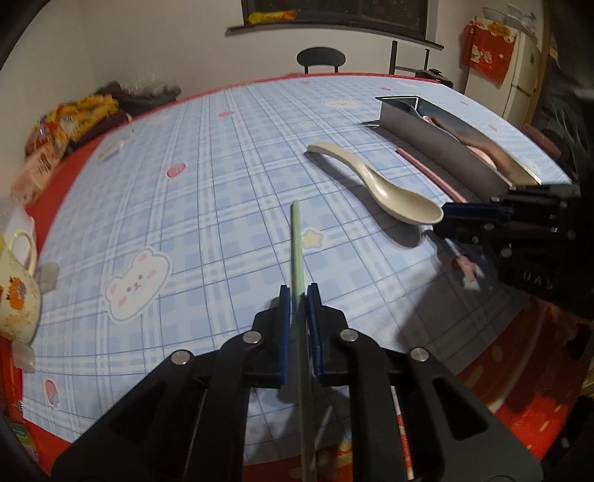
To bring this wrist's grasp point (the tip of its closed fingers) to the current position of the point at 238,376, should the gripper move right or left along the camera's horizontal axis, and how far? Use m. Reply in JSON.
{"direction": "left", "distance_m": 0.017}

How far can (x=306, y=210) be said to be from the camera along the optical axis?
0.17m

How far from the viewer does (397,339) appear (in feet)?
0.36

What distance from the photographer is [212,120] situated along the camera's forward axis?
1.014ft

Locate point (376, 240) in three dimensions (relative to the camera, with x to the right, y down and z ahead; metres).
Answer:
(0.055, 0.001, 0.154)

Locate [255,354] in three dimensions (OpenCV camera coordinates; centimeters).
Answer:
(-1.4, 4.0, 7.0)

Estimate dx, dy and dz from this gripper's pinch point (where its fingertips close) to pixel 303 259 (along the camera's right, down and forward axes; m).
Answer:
(0.004, -0.021, 0.017)

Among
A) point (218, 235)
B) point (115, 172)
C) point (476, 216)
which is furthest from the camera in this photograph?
point (115, 172)

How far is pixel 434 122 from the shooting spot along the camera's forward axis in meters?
0.26

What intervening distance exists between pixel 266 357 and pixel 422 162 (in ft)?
0.80

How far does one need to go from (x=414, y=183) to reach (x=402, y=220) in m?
0.07

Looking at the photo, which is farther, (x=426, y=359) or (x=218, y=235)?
(x=218, y=235)

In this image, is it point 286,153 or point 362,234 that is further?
point 286,153

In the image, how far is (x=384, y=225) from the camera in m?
0.16

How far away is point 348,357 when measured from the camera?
68 millimetres

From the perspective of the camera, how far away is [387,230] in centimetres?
16.0

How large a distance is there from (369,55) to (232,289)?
1594mm

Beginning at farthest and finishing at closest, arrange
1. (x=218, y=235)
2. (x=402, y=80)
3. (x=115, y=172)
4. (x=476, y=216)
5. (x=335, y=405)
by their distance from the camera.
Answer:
(x=402, y=80), (x=115, y=172), (x=218, y=235), (x=476, y=216), (x=335, y=405)

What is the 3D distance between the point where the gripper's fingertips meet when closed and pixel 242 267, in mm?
42

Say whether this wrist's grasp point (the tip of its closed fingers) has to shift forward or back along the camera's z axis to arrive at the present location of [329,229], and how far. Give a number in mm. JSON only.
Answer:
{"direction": "forward", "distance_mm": 31}

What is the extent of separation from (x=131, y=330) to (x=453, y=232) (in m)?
0.24

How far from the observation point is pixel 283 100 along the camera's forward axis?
0.34 m

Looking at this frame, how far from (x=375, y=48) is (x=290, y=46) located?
573mm

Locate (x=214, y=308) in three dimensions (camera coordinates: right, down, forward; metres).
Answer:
(-0.050, 0.042, 0.128)

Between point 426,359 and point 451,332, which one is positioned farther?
point 451,332

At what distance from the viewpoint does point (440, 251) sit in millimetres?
145
